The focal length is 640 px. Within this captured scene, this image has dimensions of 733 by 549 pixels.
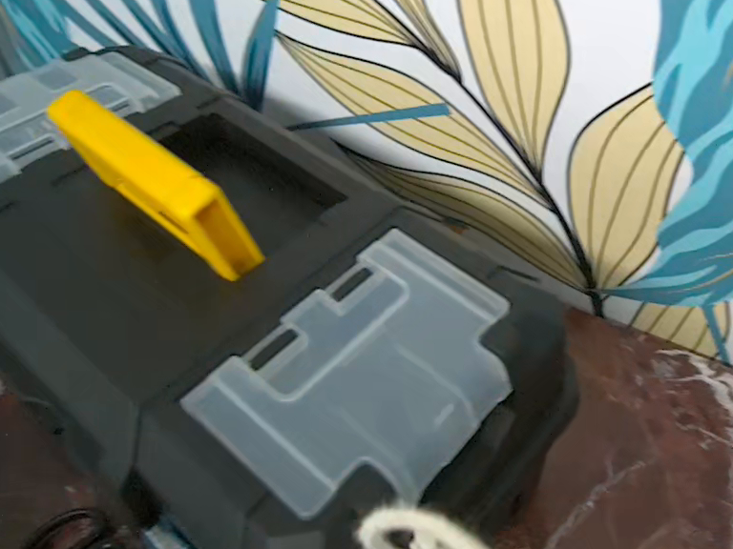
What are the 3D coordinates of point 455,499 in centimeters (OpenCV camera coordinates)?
(4.3, 9.6, 29.4)

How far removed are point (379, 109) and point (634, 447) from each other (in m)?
0.320

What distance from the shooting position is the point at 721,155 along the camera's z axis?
39.1 cm

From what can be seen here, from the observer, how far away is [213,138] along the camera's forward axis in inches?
17.35

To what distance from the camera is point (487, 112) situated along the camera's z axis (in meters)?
0.480

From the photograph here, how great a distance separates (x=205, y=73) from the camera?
2.059ft

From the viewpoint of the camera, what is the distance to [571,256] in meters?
0.518

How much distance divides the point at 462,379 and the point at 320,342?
6.9 cm

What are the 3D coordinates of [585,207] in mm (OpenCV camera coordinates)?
(173, -49, 480)

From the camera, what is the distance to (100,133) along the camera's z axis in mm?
352

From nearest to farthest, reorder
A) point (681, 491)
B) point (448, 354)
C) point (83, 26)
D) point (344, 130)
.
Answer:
point (448, 354)
point (681, 491)
point (344, 130)
point (83, 26)

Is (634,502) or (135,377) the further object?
(634,502)

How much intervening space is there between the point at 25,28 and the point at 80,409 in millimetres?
555

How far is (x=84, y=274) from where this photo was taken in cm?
36.0

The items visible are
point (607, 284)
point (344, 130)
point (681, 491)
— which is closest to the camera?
point (681, 491)

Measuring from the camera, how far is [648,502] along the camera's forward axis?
41.6cm

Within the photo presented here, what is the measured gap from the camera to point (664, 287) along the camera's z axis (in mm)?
481

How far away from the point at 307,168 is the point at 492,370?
17.3cm

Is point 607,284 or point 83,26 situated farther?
point 83,26

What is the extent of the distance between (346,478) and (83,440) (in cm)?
13.0

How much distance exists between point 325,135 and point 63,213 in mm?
250

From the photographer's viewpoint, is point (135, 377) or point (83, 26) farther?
point (83, 26)

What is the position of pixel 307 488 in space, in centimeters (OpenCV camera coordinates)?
(-2.0, 7.8, 26.3)
